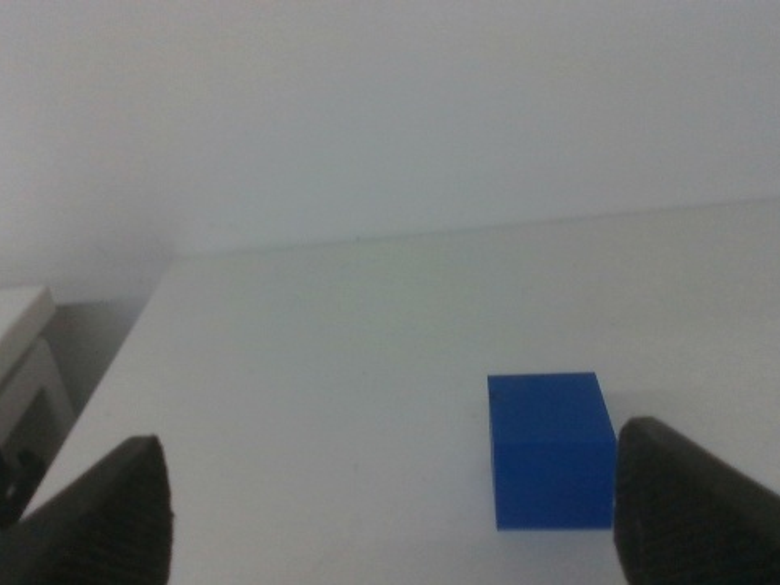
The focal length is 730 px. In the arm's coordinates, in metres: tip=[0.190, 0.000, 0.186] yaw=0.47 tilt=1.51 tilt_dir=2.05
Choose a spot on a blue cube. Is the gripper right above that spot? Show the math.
Blue cube: at (551, 450)
Spot straight below the gripper: below the picture
Error right in the picture ≈ 0.056 m
Error up in the picture ≈ 0.152 m
Picture right, in the arm's axes = (cos(yaw), sin(yaw)) = (cos(0.47), sin(0.47)) = (0.892, 0.453)
Picture up, in the arm's axes = (-sin(yaw), cos(yaw)) = (-0.453, 0.892)
Move = error right · picture right + error up · picture up = 0.056 · (0.892, 0.453) + 0.152 · (-0.453, 0.892) = (-0.019, 0.161) m
New position = tip + move = (0.190, 0.000) + (-0.019, 0.161) = (0.171, 0.161) m
Length of the move = √((-0.019)² + 0.161²) = 0.162 m
Lined up (within 0.02 m)? 0.162 ≥ 0.02, so no
